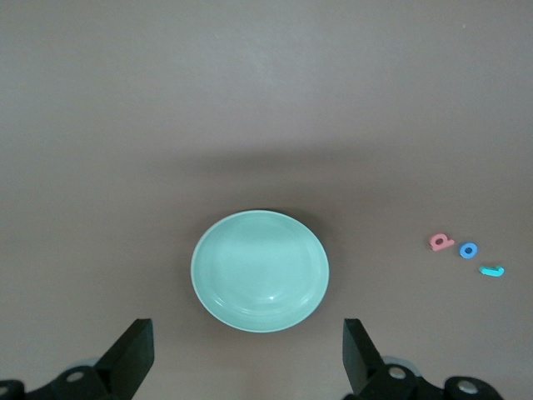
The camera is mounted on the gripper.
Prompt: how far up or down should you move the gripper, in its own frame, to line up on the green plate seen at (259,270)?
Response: Down 2.6in

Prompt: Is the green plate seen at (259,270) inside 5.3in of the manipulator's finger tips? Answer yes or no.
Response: No

